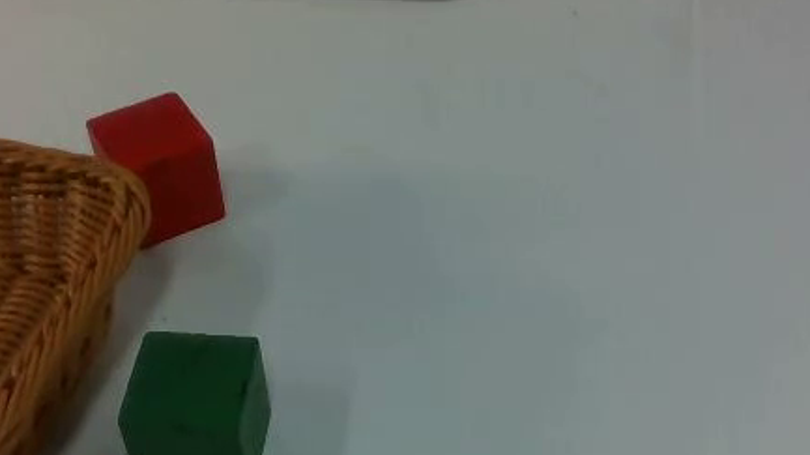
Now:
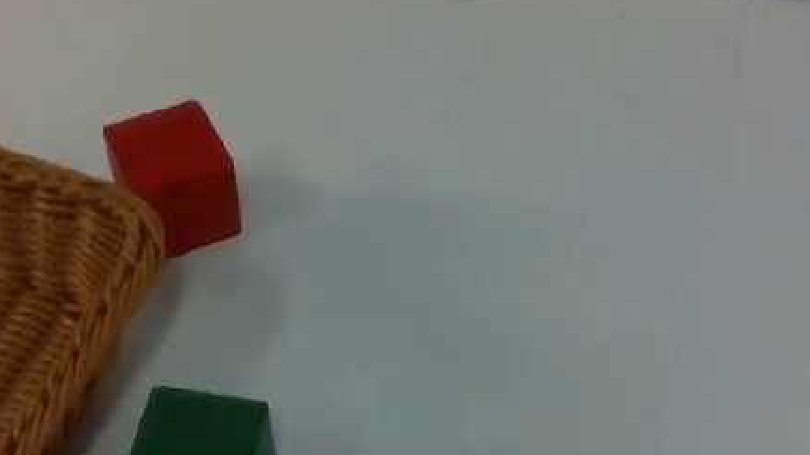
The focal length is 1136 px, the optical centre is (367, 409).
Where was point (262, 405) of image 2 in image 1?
[253, 340]
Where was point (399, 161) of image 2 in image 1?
[372, 147]
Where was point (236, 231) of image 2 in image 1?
[220, 215]
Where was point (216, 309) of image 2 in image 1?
[204, 284]
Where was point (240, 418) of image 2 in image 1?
[231, 353]
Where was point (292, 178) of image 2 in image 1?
[271, 168]
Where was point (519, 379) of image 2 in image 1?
[502, 322]
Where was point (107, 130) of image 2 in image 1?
[90, 123]
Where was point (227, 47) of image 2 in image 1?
[202, 64]
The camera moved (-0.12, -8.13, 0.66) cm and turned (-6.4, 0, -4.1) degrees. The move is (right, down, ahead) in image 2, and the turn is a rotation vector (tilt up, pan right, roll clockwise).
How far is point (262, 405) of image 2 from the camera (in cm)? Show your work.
In image 1: (253, 340)
Lens distortion: small
Corrected for the turn = (253, 340) rotated by (6.4, 0, 4.1) degrees = (261, 203)
Disparity in y = 203 - 405 = -202 px
Pixels from centre = 203 - 409 = -206 px
Depth = (focal length * move down - pixels from centre * move ahead) / disparity = (1136 * (-8.13) - (-206) * 0.66) / (-202) = (-9235.68 - (-135.96)) / (-202) = -9099.72 / (-202) = 45.0 cm
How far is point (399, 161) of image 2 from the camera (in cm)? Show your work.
In image 1: (372, 147)
Lens distortion: small
Corrected for the turn = (372, 147) rotated by (6.4, 0, 4.1) degrees = (396, 10)
Disparity in y = 10 - 161 = -151 px
Pixels from centre = 10 - 409 = -399 px
Depth = (focal length * move down - pixels from centre * move ahead) / disparity = (1136 * (-8.13) - (-399) * 0.66) / (-151) = (-9235.68 - (-263.34)) / (-151) = -8972.34 / (-151) = 59.4 cm
